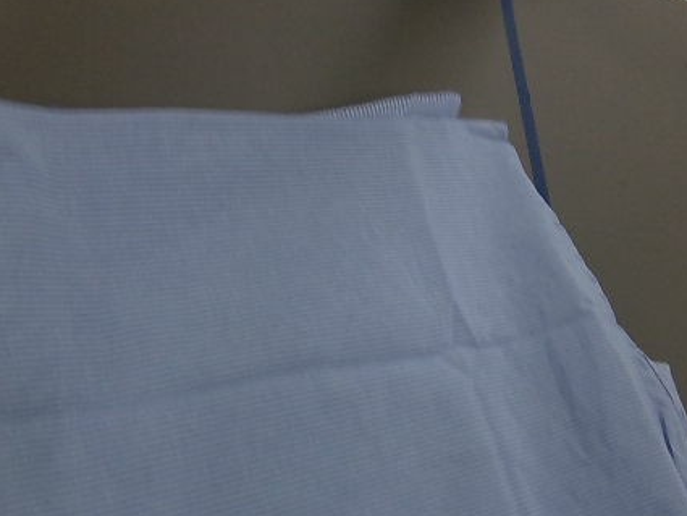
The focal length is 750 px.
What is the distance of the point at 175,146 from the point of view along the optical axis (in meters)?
0.357

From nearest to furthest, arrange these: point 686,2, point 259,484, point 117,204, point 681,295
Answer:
point 259,484 < point 117,204 < point 681,295 < point 686,2

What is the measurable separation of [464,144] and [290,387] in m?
0.196

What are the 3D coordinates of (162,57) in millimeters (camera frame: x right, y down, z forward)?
(-88, -98, 376)

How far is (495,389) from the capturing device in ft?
1.244

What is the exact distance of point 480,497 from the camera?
0.347 meters

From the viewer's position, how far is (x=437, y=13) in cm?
48.9

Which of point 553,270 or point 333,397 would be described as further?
point 553,270

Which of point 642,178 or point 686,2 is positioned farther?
point 686,2

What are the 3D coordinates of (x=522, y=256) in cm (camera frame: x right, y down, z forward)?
(10.3, -0.1, 43.0)

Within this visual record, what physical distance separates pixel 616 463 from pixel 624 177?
205 millimetres

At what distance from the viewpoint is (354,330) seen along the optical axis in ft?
1.171

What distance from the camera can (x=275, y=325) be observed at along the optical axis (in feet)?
1.113

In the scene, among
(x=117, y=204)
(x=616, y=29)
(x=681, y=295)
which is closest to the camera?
(x=117, y=204)

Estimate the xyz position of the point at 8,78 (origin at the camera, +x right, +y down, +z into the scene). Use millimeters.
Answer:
(-145, -77, 334)

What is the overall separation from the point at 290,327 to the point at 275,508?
0.268 ft

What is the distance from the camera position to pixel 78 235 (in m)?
0.317

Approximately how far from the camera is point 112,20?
37.2cm

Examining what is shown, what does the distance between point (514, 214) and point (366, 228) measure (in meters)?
0.105

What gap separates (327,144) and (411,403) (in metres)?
0.143

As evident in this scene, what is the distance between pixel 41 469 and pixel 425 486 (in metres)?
0.163

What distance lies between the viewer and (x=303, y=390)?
332 mm
